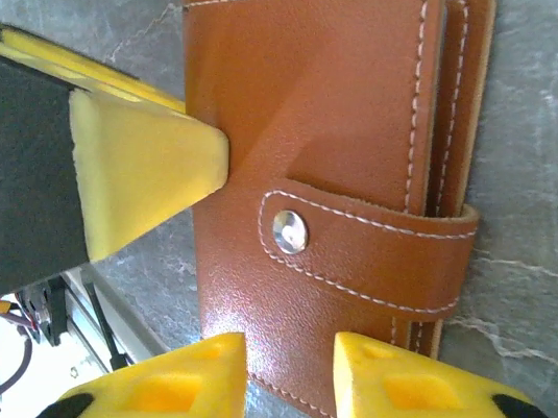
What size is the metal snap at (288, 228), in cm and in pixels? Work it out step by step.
True size ≈ 1.0 cm
Opposite edges: (285, 209), (294, 253)
Apparent size = √((294 − 285)² + (253 − 209)²) = 45 px
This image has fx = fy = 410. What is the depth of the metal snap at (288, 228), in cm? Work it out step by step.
Distance from the camera = focal length × true size / apparent size = 410 × 1.0 / 45 = 9.1 cm
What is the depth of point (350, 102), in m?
0.079
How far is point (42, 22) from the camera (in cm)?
21.6
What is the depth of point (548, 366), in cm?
8.0
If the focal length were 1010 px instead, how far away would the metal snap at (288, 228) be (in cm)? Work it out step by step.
Distance from the camera = focal length × true size / apparent size = 1010 × 1.0 / 45 = 22.4 cm
